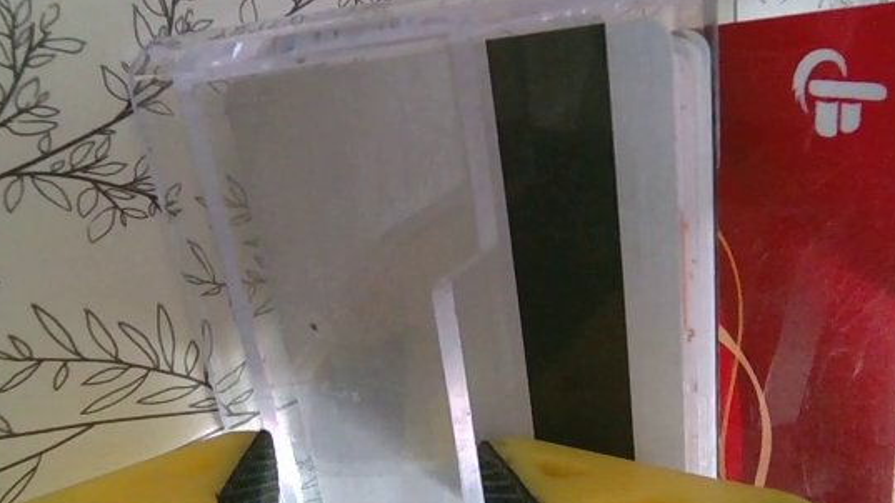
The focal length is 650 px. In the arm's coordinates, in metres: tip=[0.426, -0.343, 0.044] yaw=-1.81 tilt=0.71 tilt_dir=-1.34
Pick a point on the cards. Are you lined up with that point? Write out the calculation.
Cards: pixel (569, 239)
Spot straight below the gripper: (403, 460)
Offset right in the image ≈ 0.008 m
Offset up in the image ≈ 0.034 m
Image right, in the arm's axes = (cos(yaw), sin(yaw)) = (cos(-1.81), sin(-1.81)) = (-0.237, -0.972)
Image up, in the arm's axes = (-sin(yaw), cos(yaw)) = (0.972, -0.237)
Move = offset right · image right + offset up · image up = 0.008 · (-0.237, -0.972) + 0.034 · (0.972, -0.237) = (0.031, -0.016) m
Target = tip + move = (0.426, -0.343) + (0.031, -0.016) = (0.457, -0.359) m
Distance to move = √(0.031² + (-0.016)²) = 0.035 m
Lined up (within 0.02 m)? 0.035 ≥ 0.02, so no
